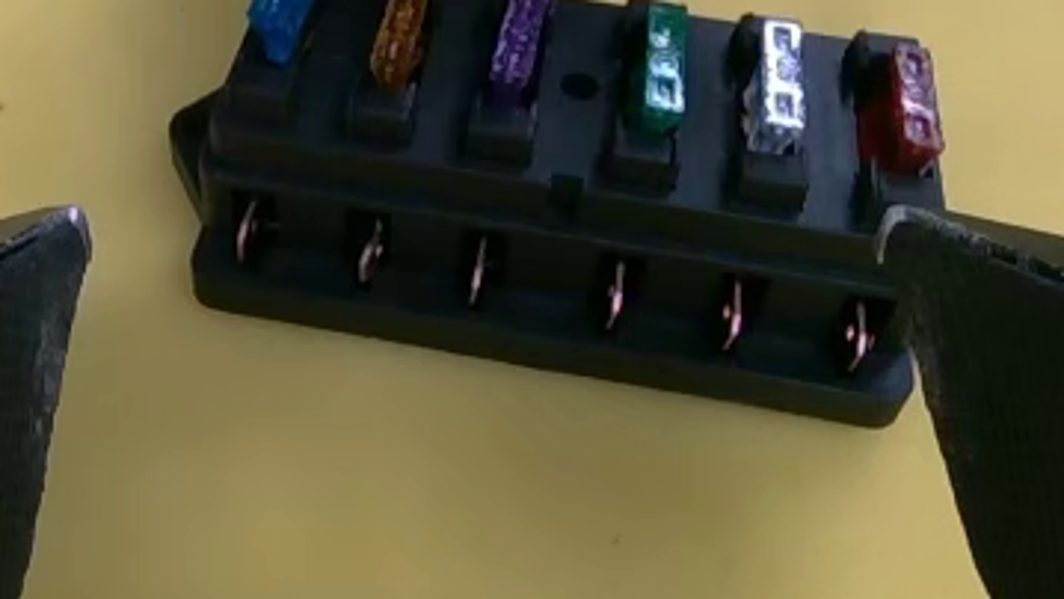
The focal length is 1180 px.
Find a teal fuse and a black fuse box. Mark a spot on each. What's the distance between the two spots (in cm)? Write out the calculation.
Teal fuse: at (659, 78), depth ≈ 14.8 cm
Black fuse box: at (555, 235), depth ≈ 14.8 cm
Difference in the image plane ≈ 2.4 cm
Depth difference = 14.8 − 14.8 = 0.0 cm
Straight-line distance = √(difference in the image plane² + depth difference²) = √(2.4² + 0.0²) = 2.4 cm
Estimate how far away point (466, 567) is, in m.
0.139
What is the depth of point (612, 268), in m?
0.150
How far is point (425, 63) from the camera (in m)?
0.155
